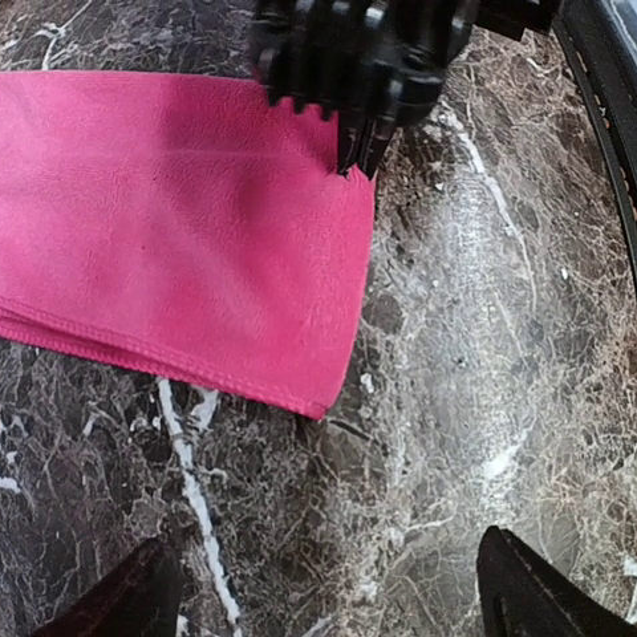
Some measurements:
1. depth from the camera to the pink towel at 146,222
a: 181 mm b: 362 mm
a: 181 mm
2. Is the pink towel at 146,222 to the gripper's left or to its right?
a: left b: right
a: left
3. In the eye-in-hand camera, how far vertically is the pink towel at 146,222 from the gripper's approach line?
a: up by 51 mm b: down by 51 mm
a: up by 51 mm
